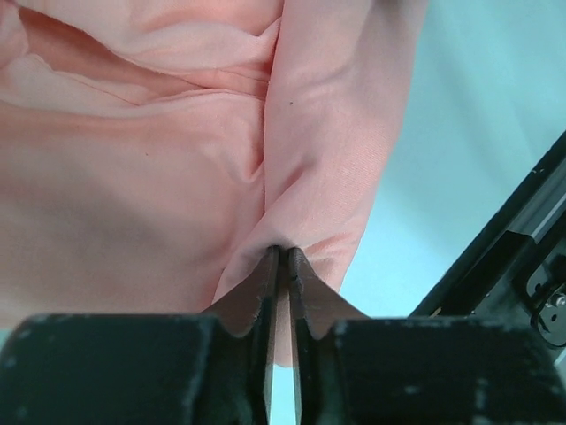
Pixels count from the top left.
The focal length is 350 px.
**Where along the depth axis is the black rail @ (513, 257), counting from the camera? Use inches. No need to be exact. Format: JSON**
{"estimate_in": 10}

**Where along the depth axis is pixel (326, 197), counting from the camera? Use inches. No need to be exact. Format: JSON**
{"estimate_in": 6}

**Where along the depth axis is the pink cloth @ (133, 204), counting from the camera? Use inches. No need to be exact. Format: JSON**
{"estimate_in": 5}

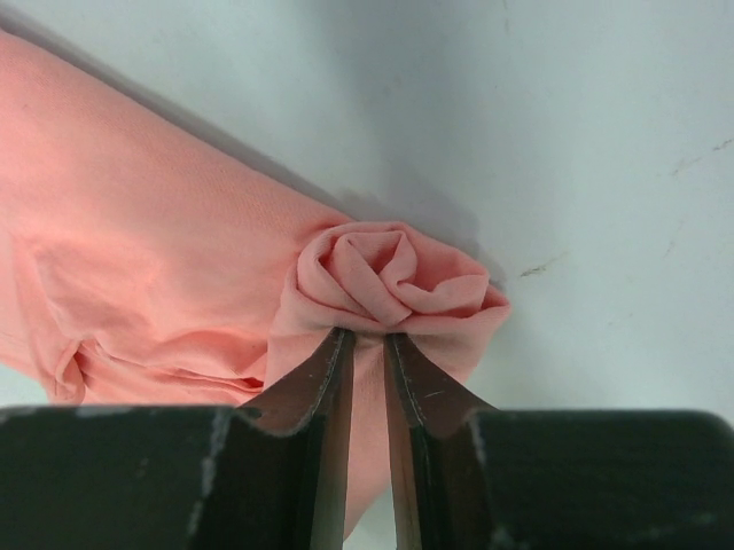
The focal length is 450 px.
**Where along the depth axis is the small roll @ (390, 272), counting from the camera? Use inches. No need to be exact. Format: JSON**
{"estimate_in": 5}

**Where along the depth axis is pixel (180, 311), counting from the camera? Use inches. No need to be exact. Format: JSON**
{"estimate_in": 7}

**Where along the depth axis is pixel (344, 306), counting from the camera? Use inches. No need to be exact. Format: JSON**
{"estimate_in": 6}

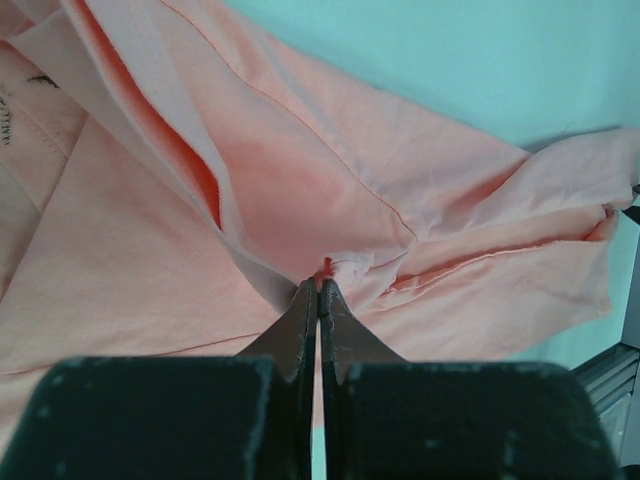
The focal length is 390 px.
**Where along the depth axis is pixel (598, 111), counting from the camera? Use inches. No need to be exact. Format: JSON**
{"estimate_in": 16}

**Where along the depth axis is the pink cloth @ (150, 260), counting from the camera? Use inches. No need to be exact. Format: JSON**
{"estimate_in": 7}

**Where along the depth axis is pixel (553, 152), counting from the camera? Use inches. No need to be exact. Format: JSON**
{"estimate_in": 14}

